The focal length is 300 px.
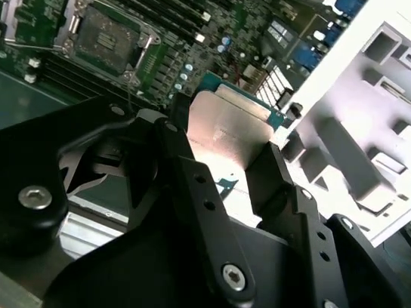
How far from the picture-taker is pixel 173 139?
0.336 ft

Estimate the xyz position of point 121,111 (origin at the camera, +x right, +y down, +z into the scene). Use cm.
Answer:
(-3.0, -1.5, 10.6)

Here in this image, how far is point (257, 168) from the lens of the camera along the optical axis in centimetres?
14.9

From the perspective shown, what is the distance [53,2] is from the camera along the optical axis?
0.305 m

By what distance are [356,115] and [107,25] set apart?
1.049 feet

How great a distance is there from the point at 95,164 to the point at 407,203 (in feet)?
1.717

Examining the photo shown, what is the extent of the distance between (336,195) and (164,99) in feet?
0.991

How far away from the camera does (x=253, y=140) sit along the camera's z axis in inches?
5.79

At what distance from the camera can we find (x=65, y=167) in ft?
0.273

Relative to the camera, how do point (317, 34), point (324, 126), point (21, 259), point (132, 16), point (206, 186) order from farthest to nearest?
point (324, 126) → point (132, 16) → point (317, 34) → point (206, 186) → point (21, 259)

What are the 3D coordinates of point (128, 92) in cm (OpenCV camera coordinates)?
(-9.2, -7.3, 35.5)

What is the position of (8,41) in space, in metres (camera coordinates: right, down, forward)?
(-0.184, -0.105, 0.274)

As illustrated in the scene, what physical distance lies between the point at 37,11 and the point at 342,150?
0.368 m

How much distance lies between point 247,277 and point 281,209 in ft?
0.194

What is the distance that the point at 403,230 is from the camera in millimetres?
1169

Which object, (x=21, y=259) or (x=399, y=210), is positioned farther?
(x=399, y=210)

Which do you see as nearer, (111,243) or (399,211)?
(111,243)

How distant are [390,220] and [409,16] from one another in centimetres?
32.3

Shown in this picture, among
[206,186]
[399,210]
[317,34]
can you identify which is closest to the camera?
[206,186]

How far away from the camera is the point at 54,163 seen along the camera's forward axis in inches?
2.84

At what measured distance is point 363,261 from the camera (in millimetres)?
97

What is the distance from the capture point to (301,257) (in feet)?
0.272

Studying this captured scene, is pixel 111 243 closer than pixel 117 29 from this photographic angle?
Yes
